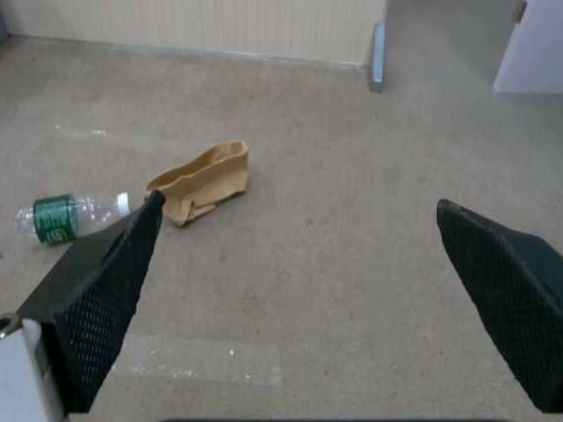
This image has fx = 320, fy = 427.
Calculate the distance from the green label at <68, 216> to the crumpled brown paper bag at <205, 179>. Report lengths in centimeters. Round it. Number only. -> 23
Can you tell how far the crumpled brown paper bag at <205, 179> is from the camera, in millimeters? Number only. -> 602
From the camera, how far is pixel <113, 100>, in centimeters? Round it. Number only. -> 87
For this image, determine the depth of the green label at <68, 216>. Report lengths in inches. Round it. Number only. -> 21
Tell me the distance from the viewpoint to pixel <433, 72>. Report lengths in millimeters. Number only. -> 1082
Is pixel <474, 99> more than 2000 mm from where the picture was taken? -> No.
